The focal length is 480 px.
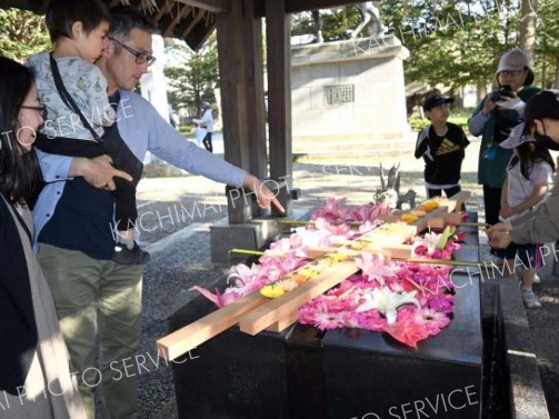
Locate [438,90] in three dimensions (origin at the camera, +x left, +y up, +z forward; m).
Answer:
(-9.75, 7.30, 29.39)

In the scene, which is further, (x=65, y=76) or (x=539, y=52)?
(x=539, y=52)

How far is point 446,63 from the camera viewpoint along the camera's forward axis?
2050cm

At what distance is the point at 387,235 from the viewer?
8.50 feet

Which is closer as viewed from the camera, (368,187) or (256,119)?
(256,119)

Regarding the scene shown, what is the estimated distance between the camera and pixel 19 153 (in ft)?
4.85

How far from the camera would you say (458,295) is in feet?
6.75

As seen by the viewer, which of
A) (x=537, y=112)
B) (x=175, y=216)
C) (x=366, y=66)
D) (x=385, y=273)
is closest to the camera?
(x=385, y=273)

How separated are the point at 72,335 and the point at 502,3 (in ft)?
61.5

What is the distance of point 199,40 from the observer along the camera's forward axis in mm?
5534

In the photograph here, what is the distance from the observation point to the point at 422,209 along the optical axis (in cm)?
327

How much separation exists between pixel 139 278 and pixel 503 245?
201cm

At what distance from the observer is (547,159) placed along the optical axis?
3.67 meters

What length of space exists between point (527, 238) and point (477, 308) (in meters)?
0.88

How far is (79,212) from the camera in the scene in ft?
6.10

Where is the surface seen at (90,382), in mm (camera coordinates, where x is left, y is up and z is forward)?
(799, -732, 1998)

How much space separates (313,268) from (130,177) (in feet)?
2.86

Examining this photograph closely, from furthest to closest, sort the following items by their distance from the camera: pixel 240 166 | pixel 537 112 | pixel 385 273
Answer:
pixel 240 166 > pixel 537 112 > pixel 385 273

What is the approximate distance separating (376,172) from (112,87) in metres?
9.28

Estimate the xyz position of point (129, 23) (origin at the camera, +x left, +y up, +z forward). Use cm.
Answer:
(64, 79, 200)

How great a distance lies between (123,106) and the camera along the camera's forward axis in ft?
6.81

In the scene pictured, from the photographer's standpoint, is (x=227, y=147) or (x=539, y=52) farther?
(x=539, y=52)

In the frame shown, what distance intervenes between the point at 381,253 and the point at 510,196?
2062 millimetres
